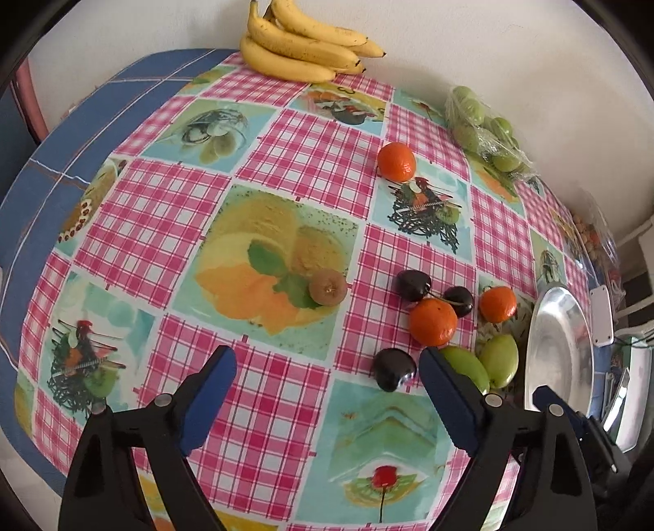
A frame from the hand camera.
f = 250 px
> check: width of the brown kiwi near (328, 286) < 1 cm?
no
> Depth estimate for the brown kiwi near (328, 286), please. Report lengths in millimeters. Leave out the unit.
159
